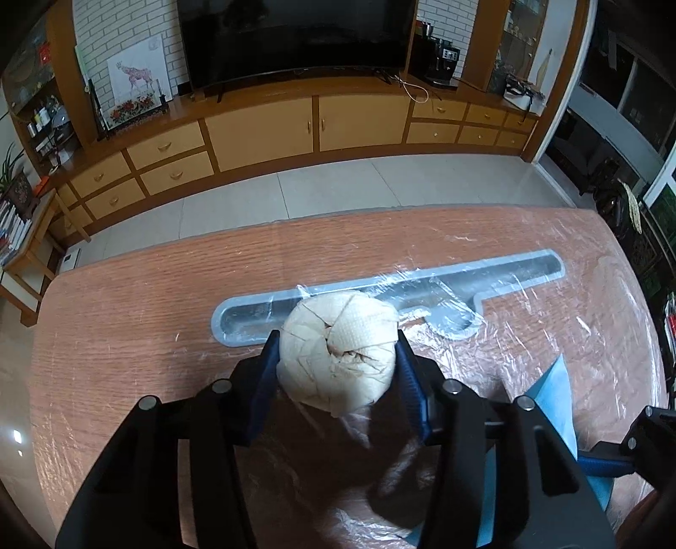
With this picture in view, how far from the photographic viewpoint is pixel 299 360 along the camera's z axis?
9.9cm

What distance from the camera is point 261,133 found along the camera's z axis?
3.801 feet

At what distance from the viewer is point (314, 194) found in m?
1.306

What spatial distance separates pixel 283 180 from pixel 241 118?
43.5 cm

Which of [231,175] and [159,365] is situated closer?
[159,365]

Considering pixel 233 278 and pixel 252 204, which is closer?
pixel 233 278

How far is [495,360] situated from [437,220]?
0.106 meters

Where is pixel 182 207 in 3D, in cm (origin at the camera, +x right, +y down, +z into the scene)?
(-86.4, -39.5, 124.6)

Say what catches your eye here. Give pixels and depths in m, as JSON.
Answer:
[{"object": "round wooden table", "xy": [127, 317], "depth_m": 0.125}, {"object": "crumpled cream paper ball", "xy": [338, 353], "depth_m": 0.098}, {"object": "long grey recessed tray", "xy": [507, 274], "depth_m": 0.156}]

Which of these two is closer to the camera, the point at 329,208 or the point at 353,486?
the point at 353,486

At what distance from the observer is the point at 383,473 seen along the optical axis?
9.5cm

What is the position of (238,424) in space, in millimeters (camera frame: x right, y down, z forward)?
(-27, 42, 61)

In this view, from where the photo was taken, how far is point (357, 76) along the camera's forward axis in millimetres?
1212

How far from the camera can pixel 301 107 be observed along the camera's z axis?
1106 millimetres

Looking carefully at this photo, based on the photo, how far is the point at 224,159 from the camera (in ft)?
3.961

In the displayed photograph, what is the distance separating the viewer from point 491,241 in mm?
170

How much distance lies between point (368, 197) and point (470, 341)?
126.6cm

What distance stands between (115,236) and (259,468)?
1.680 meters
